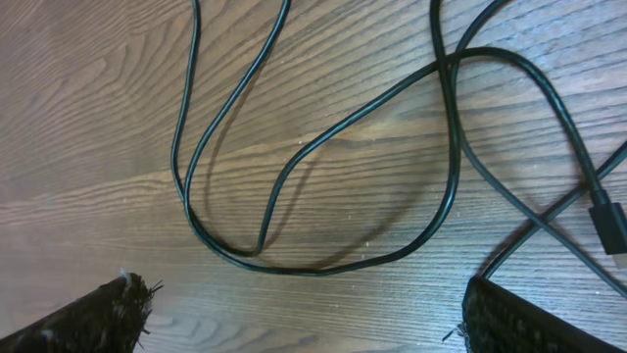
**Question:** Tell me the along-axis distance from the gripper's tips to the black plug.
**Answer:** approx. 6.4 cm

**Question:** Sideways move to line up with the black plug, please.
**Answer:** right by 14.6 cm

